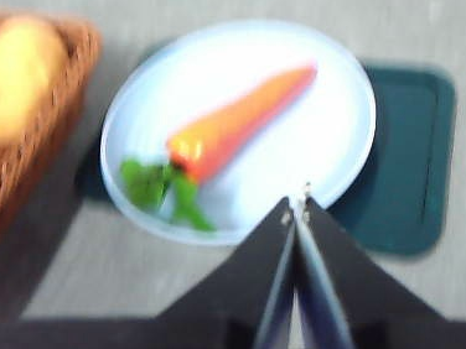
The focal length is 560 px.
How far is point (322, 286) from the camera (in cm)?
9.0
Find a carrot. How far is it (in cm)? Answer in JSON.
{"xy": [238, 121], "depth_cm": 40.1}
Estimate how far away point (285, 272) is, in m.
0.101
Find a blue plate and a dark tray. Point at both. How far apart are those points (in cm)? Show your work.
Blue plate: pixel (330, 161), depth ≈ 40.4 cm
Dark tray: pixel (410, 167), depth ≈ 40.1 cm
Difference across the image ≈ 5.8 cm
Depth difference = 40.4 - 40.1 = 0.3 cm
Total distance = √(difference across the image² + depth difference²) = √(5.8² + 0.3²) = 5.8 cm
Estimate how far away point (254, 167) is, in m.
0.410
